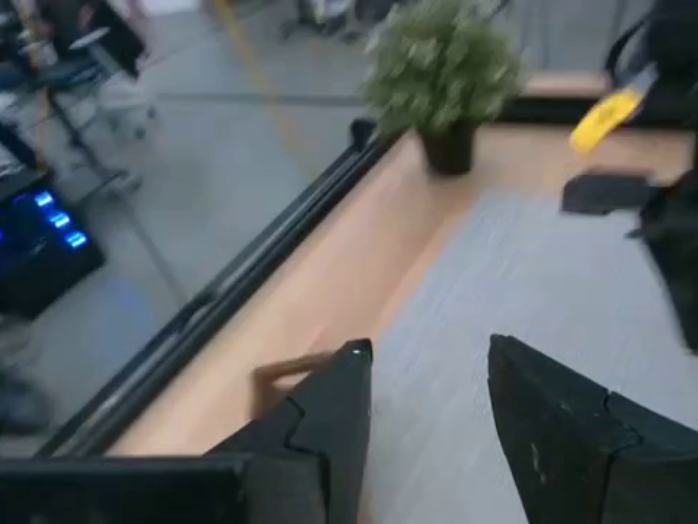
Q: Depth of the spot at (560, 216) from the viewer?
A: Approx. 0.514 metres
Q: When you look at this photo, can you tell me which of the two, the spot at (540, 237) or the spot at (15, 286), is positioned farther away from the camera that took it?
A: The spot at (15, 286)
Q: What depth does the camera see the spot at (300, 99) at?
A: Approx. 3.510 metres
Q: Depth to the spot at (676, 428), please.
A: Approx. 0.060 metres
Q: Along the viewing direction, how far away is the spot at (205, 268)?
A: Approx. 2.183 metres
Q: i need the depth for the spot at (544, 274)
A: Approx. 0.454 metres
